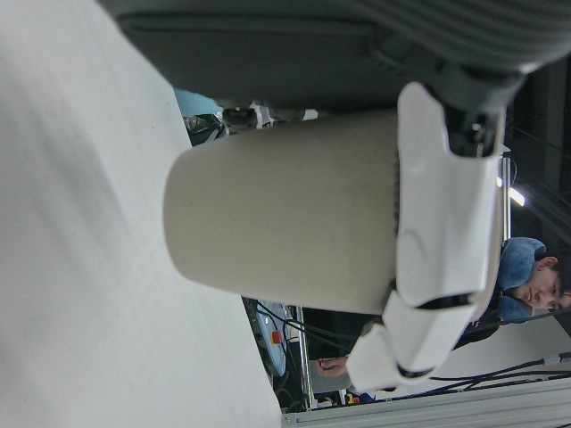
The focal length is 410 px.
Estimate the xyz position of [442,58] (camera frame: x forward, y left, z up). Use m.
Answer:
(0.067, -0.025, 0.025)

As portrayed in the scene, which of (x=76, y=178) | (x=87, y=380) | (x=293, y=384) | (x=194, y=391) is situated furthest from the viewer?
(x=293, y=384)

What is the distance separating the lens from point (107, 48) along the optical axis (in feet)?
1.09

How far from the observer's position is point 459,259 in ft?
0.26

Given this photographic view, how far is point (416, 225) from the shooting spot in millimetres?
82

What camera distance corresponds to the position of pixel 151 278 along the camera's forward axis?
334mm

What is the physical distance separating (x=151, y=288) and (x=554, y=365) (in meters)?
0.64

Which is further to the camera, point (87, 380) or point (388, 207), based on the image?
point (87, 380)

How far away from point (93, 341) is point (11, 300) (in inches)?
2.62

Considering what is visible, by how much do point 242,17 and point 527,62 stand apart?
4.7 centimetres

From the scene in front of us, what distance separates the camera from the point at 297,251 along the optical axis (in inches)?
4.48

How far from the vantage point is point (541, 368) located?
0.65 meters

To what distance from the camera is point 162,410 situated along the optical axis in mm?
314

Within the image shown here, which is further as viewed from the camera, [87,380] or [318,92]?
[87,380]

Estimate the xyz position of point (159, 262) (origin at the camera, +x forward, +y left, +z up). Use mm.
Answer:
(353, 109, -43)

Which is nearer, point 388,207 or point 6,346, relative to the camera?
point 388,207

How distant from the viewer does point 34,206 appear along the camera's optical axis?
223 millimetres

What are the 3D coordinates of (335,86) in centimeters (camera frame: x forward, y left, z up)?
(9.1, -1.1, 2.8)

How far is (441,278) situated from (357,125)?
0.05m

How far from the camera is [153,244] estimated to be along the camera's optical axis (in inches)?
13.78

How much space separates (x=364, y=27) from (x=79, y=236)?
238mm

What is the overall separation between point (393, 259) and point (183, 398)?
0.31m

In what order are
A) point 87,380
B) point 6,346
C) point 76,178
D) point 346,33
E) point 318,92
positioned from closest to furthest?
1. point 346,33
2. point 318,92
3. point 6,346
4. point 87,380
5. point 76,178
